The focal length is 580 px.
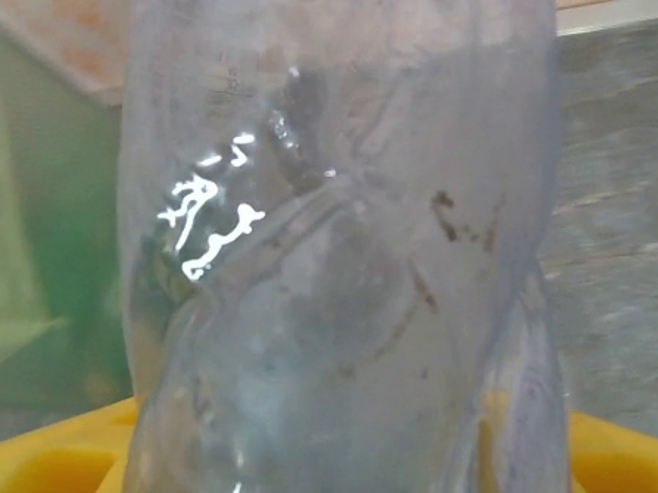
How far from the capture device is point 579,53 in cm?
37.0

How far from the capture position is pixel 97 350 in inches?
14.18

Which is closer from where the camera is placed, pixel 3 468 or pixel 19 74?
pixel 3 468

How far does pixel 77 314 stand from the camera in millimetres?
332

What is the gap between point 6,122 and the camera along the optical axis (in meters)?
0.278

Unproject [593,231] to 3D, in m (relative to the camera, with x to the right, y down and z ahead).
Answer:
(0.153, -0.009, 0.329)

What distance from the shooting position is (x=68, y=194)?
320 millimetres

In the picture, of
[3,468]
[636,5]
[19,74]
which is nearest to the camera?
[3,468]

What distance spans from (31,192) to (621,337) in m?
0.317

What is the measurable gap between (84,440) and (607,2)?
43.0cm

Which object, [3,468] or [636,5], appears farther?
[636,5]

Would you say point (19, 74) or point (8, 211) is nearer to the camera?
point (8, 211)

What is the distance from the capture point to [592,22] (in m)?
0.381

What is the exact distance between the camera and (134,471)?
68 mm

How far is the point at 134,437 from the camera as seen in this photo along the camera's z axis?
0.246 ft

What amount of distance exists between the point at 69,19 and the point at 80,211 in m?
0.321

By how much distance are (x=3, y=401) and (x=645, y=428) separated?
366 millimetres

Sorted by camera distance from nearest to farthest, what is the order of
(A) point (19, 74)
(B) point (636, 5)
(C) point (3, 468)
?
(C) point (3, 468)
(A) point (19, 74)
(B) point (636, 5)

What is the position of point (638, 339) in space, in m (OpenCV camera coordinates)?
(0.161, 0.048, 0.300)

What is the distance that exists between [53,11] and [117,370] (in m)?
0.367

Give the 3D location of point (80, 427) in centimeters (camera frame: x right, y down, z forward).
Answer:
(-3.3, 2.4, 7.8)

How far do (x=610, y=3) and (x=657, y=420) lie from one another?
0.275 metres

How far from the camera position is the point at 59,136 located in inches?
12.52
